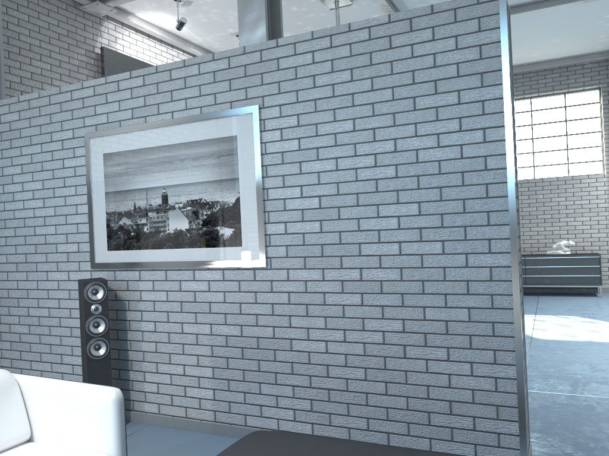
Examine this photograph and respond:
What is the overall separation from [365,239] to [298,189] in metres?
0.52

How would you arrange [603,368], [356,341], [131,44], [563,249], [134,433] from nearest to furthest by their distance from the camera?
1. [356,341]
2. [134,433]
3. [603,368]
4. [131,44]
5. [563,249]

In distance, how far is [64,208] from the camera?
4.04 meters

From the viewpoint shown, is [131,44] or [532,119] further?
[532,119]

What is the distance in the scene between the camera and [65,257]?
4.05 meters

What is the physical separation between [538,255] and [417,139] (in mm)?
6982

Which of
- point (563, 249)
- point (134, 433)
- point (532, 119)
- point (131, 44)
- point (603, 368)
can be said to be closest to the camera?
point (134, 433)

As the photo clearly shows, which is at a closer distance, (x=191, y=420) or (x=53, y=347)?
(x=191, y=420)

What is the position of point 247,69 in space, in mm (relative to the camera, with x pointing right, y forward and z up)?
(-358, 3326, 1003)

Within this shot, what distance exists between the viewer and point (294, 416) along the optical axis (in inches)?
127

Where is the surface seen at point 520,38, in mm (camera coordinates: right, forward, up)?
(3197, 7820, 2818)

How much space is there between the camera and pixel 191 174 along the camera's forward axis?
3507mm

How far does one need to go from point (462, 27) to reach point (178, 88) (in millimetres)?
1861

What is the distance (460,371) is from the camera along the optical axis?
110 inches

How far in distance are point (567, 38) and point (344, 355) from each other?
7.11 m

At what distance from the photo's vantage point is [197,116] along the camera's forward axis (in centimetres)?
347

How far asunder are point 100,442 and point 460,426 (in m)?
1.80

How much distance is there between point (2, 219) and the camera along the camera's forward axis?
435 centimetres

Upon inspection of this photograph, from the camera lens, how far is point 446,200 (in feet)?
9.24

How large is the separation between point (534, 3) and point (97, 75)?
535cm

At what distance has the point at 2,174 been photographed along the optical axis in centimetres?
434

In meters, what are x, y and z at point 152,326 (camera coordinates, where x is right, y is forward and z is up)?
(-1.06, 3.70, -0.69)

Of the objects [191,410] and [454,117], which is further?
[191,410]
